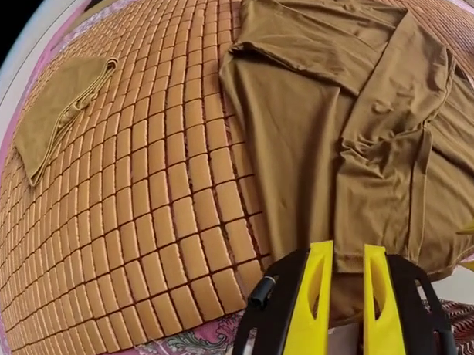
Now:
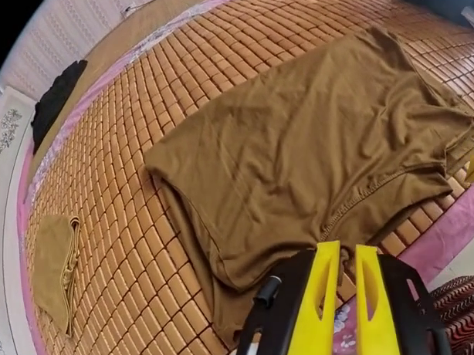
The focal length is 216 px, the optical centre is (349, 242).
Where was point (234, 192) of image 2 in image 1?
[326, 107]
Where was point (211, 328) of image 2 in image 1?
[243, 223]
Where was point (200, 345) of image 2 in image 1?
[215, 239]
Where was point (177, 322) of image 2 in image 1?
[196, 203]
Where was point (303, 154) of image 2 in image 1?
[396, 113]
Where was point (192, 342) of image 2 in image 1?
[205, 233]
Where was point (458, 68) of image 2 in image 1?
out of view
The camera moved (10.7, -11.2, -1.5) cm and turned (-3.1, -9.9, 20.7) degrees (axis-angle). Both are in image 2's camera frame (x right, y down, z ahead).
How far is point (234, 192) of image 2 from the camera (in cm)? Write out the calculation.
In image 1: (326, 107)
Lens distortion: too large to triangulate
Estimated depth: about 27.2 cm
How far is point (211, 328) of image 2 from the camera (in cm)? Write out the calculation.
In image 1: (243, 223)
Lens distortion: too large to triangulate
Estimated depth: about 24.2 cm
